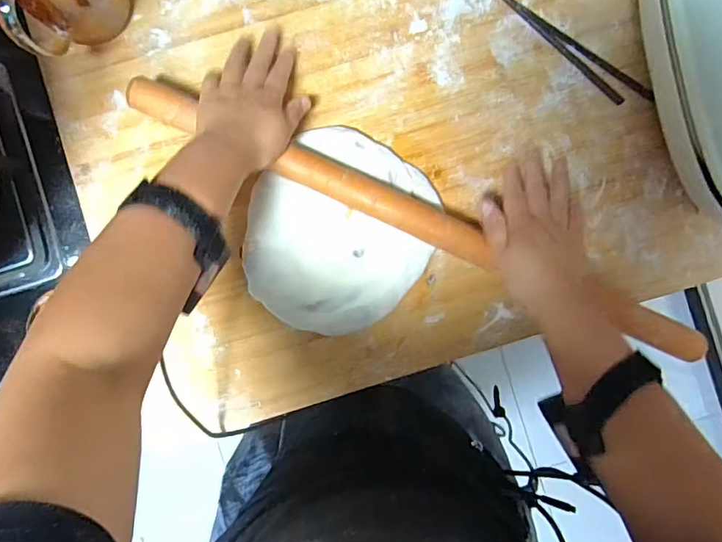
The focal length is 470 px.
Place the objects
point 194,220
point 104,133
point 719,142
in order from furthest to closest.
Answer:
point 104,133 > point 719,142 > point 194,220

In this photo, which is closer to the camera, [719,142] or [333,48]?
[719,142]

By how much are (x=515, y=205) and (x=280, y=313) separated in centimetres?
24.6

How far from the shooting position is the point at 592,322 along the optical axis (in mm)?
388

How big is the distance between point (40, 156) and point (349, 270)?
1.108 ft

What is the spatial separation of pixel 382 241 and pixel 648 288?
271 mm

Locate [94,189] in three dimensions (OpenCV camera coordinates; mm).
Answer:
(-271, -83, 458)

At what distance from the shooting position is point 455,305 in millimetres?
486

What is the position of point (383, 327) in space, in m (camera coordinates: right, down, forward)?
(0.022, 0.056, 0.478)

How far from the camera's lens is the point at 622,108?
476 mm

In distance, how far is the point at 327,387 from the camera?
481 mm

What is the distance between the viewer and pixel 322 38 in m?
0.460

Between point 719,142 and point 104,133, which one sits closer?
point 719,142

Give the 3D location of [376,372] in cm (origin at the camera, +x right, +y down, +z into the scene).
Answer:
(1.4, 10.1, 48.2)

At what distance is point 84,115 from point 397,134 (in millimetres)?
319

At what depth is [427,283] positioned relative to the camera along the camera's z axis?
1.583 feet

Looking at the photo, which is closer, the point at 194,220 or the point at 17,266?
the point at 194,220

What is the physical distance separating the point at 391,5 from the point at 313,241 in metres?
0.251

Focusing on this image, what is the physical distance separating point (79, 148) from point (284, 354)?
0.968ft

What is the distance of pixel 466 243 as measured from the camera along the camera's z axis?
1.455 ft

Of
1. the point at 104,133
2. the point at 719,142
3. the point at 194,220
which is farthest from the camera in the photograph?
the point at 104,133

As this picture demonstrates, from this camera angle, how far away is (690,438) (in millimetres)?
344

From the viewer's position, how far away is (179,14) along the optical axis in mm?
449
